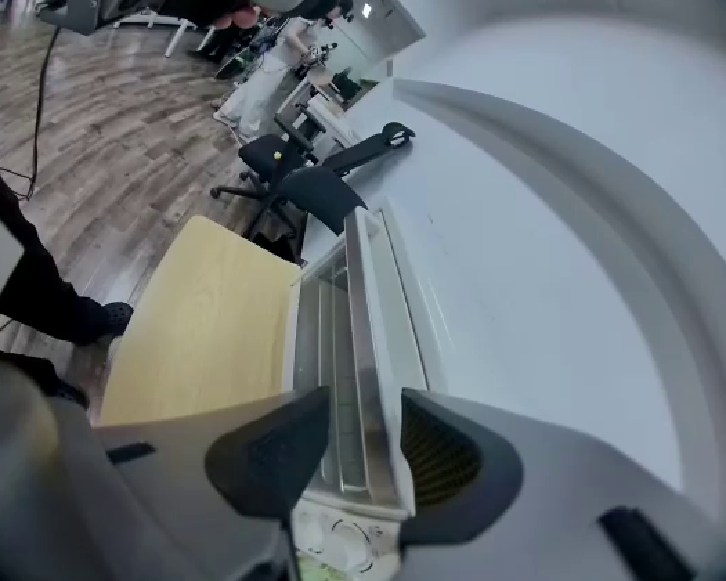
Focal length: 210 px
What's the depth of the point at <315, 155> in this frame, in metres?

2.18 m

What's the depth of the point at <267, 215> in this frame, in metres?

1.46 m

What's the depth of the point at <253, 238> in this frame, in metres?

0.77 m

What's the depth of the point at <470, 274> in this frame, in metres?

0.58 m

What's the depth of the point at <407, 104> in this frame, in metres?

1.47 m

What's the depth of the point at <374, 140> in this frame, in metres?

1.19 m

Quick check: how far is the point at <253, 238> from the point at <315, 155>, in metres?

1.97 m

How far does the point at <336, 158> lie from the point of view of this shot, in metres?

1.26 m

